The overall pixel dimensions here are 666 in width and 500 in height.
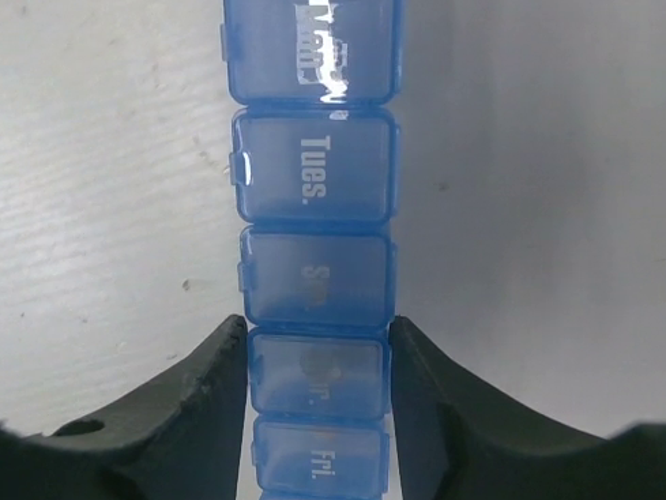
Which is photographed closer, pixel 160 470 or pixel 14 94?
pixel 160 470

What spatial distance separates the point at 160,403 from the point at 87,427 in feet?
0.043

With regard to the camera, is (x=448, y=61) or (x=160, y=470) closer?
(x=160, y=470)

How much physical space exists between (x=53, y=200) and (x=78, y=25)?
0.055 m

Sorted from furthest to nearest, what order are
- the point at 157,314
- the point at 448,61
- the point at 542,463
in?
1. the point at 157,314
2. the point at 448,61
3. the point at 542,463

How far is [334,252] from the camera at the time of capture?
13.3 centimetres

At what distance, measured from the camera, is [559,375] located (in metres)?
0.170

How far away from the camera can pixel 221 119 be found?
0.154 m

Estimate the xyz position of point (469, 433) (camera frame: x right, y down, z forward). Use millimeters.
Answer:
(18, 25, 71)

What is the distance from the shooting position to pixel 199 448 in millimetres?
85

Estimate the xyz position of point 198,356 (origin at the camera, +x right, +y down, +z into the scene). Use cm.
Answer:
(-2.8, 2.2, 11.0)

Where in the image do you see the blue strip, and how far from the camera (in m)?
(313, 180), 0.128 m

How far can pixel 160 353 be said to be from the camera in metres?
0.187

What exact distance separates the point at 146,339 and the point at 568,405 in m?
0.146

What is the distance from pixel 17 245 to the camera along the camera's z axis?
0.586 ft

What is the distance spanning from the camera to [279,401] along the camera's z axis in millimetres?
148

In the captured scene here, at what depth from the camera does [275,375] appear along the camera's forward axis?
146mm

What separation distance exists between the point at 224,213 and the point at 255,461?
7.6cm
